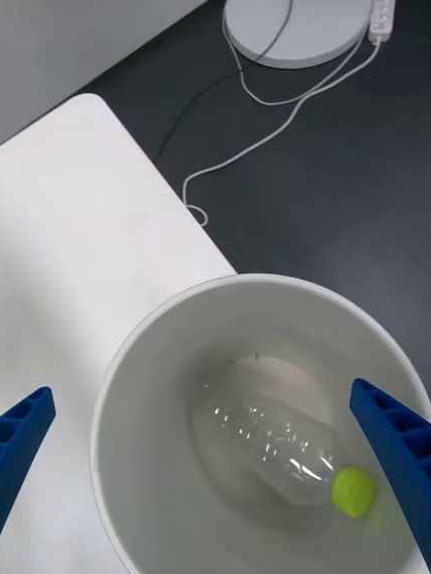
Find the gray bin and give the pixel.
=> [158, 459]
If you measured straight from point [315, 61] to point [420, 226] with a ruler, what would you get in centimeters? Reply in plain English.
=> Approximately 74.6 cm.
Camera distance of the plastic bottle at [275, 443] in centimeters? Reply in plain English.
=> Its depth is about 43.7 cm.
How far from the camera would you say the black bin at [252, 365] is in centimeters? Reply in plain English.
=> I can't answer that: there isn't a black bin in the photo.
